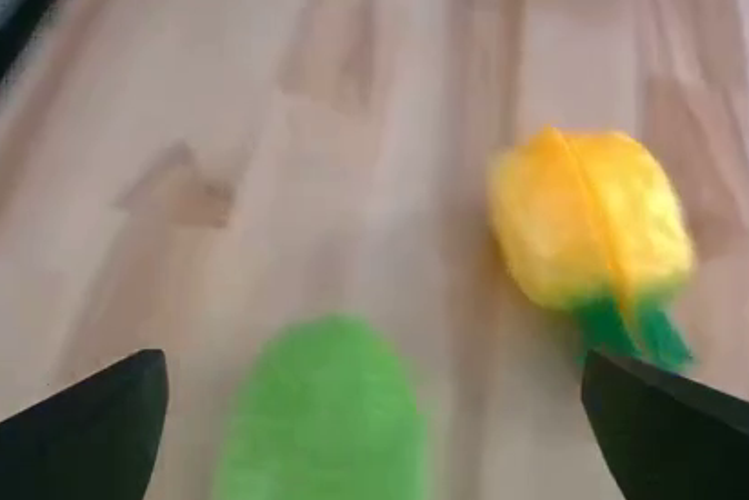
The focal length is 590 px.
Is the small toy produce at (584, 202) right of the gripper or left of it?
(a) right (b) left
a
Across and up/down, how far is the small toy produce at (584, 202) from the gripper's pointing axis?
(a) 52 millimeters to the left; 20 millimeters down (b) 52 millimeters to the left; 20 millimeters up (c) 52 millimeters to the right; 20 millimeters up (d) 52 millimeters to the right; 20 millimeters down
c
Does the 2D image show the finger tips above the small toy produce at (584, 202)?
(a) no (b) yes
a
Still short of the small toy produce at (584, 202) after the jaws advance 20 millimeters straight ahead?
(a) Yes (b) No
a
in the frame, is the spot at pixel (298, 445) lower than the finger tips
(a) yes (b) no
a
